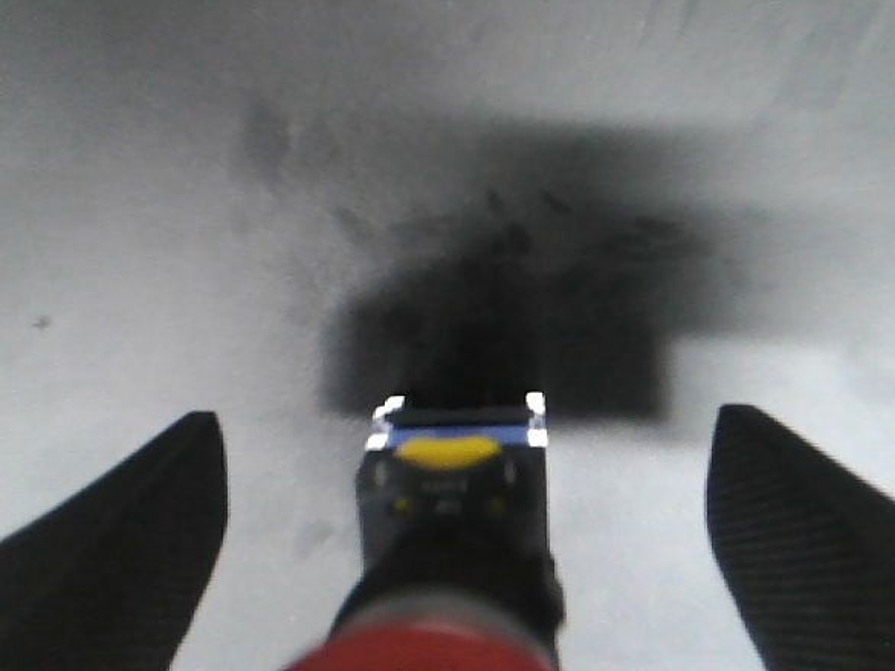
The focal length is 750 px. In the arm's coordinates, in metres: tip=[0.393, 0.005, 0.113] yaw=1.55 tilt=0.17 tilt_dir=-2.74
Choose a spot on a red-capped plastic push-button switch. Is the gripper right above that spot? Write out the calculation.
Red-capped plastic push-button switch: at (451, 564)
Spot straight below the gripper: (472, 459)
Offset right in the image ≈ -0.002 m
Offset up in the image ≈ -0.008 m
Image right, in the arm's axes = (cos(yaw), sin(yaw)) = (cos(1.55), sin(1.55)) = (0.021, 1.000)
Image up, in the arm's axes = (-sin(yaw), cos(yaw)) = (-1.000, 0.021)
Move = offset right × image right + offset up × image up = -0.002 × (0.021, 1.000) + (-0.008) × (-1.000, 0.021) = (0.008, -0.002) m
New position = tip + move = (0.393, 0.005) + (0.008, -0.002) = (0.401, 0.003) m
Distance to move = √(0.008² + (-0.002)²) = 0.008 m
Lined up (within 0.02 m)? 0.008 < 0.02, so yes
